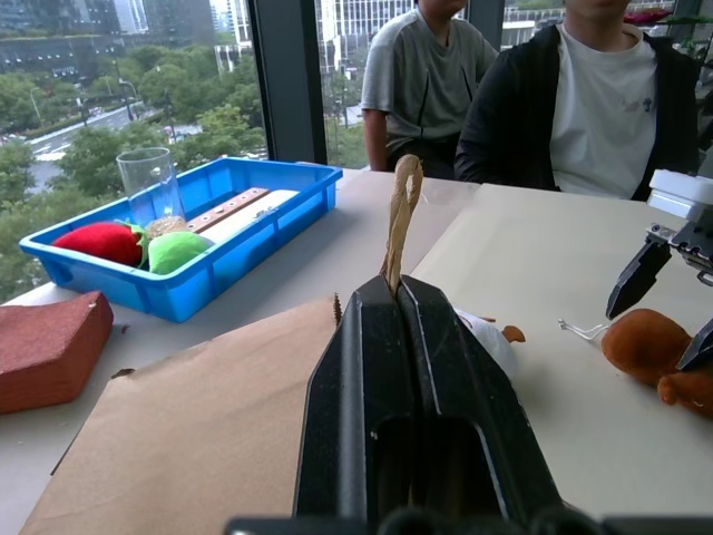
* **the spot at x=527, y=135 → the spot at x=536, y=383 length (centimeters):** 73.5
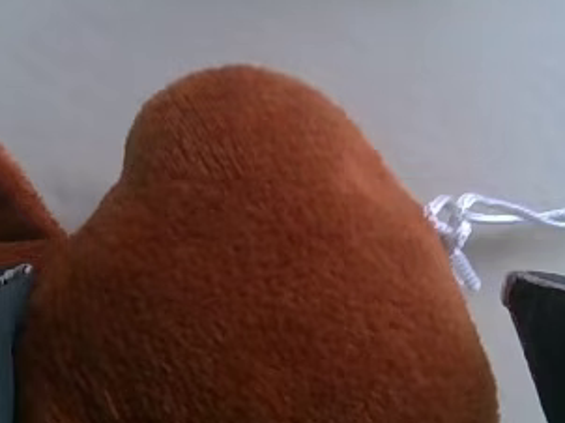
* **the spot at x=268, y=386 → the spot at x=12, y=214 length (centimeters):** 5.1
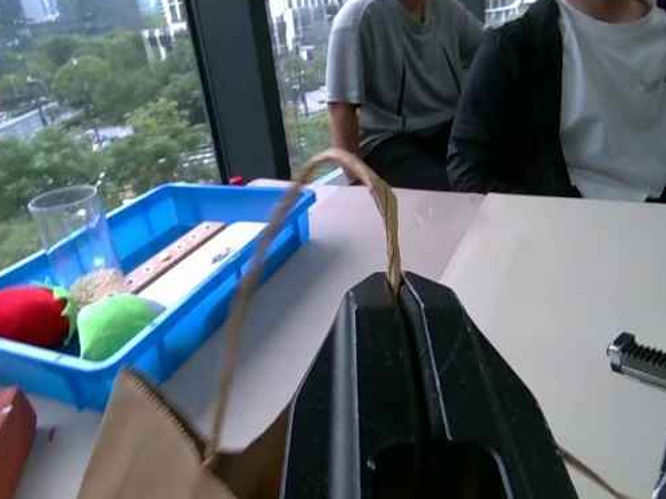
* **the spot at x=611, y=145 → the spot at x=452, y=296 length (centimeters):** 96.9
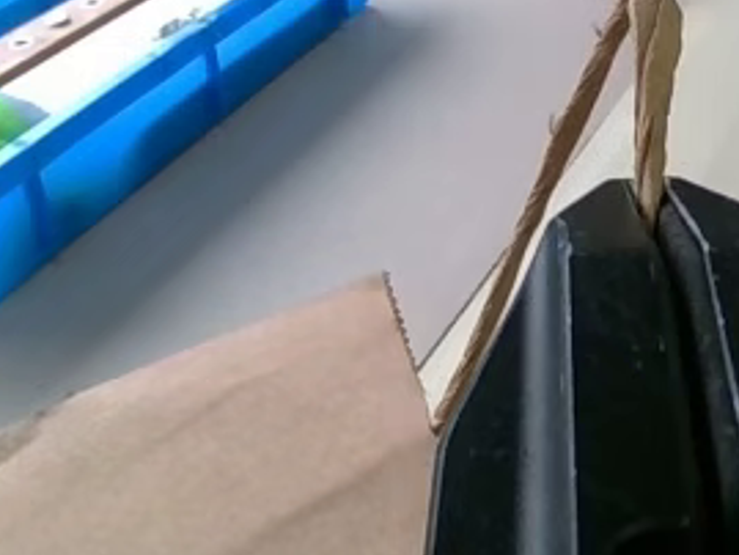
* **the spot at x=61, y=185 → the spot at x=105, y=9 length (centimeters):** 17.0
